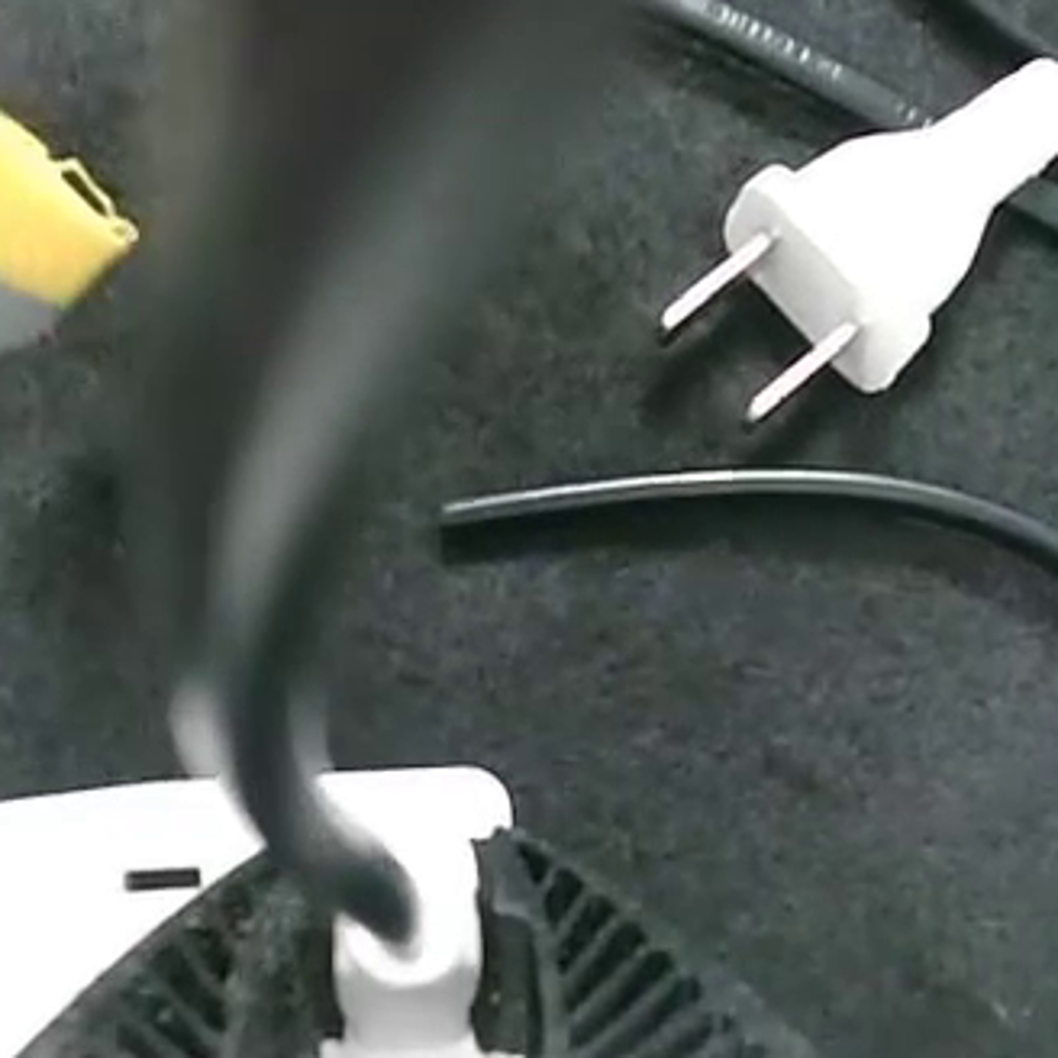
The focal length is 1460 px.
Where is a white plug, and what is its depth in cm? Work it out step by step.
Position in the image: (859, 240)
Opposite edges: (803, 167), (959, 282)
Size in pixels = sqrt((959 - 803)^2 + (282 - 167)^2) = 194 px
Physical size ≈ 1.9 cm
Depth = focal length * physical size / size in pixels = 1460 * 1.9 / 194 = 14.3 cm
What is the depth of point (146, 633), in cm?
14.8
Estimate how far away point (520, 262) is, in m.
0.156
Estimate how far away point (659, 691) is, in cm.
15.0
